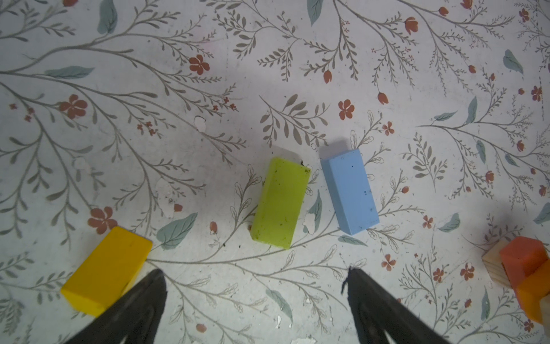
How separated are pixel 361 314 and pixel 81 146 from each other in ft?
0.626

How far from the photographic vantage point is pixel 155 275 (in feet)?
0.288

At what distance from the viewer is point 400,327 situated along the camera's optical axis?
0.202 feet

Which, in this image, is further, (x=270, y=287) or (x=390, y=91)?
(x=390, y=91)

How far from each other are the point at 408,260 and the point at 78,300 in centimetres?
25.5

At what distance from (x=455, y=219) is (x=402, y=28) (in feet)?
0.594

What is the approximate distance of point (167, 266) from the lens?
14.4 centimetres

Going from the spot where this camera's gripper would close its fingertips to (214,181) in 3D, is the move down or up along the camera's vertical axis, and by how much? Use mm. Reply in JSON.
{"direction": "up", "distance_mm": 43}

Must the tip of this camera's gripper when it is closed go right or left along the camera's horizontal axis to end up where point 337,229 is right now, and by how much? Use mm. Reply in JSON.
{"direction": "right", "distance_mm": 69}

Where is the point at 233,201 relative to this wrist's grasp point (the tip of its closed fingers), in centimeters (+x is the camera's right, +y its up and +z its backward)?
(-2.0, 2.8, -5.9)

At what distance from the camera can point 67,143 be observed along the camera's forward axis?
0.134 metres

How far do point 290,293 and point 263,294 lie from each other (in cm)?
2.2

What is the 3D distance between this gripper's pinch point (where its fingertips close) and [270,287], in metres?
0.075

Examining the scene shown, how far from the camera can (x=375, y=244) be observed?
17.6cm

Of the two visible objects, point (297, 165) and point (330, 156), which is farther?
point (330, 156)

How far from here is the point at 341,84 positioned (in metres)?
0.171

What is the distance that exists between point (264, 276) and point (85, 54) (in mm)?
203

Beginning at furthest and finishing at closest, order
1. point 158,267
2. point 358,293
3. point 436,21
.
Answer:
point 436,21, point 158,267, point 358,293

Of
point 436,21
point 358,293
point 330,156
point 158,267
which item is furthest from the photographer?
point 436,21

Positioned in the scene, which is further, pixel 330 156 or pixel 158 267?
pixel 330 156

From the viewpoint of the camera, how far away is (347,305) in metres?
0.170

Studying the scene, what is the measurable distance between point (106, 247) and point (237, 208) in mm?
89

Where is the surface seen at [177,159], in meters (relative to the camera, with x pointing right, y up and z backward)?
(-0.062, 0.007, -0.146)

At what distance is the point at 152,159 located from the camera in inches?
5.64

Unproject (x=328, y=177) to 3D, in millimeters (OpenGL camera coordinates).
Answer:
(58, -6, -162)

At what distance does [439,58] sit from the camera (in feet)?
0.624

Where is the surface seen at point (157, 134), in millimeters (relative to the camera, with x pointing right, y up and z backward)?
(-75, 25, -144)
